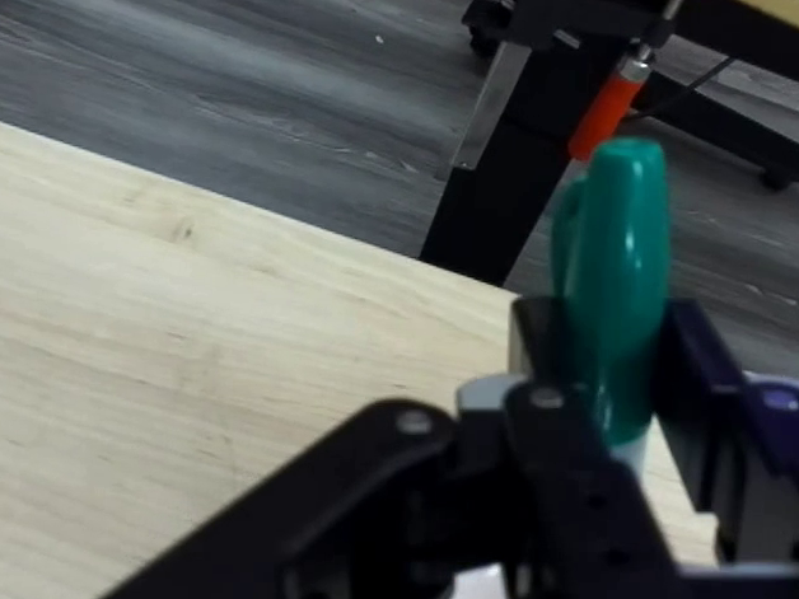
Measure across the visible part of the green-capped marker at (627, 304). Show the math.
Real size ≈ 1.7 cm
Edge pixels: (563, 301), (664, 306)
Size in the image = √((664 - 563)² + (306 - 301)²) = 101 px
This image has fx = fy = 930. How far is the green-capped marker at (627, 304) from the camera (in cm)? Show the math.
Depth = focal length × real size / size in the image = 930 × 1.7 / 101 = 15.7 cm
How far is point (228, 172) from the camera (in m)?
1.406
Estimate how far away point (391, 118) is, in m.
1.536
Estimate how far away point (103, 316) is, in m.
0.287
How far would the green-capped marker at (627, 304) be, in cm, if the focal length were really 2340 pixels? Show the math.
Depth = focal length × real size / size in the image = 2340 × 1.7 / 101 = 39.4 cm
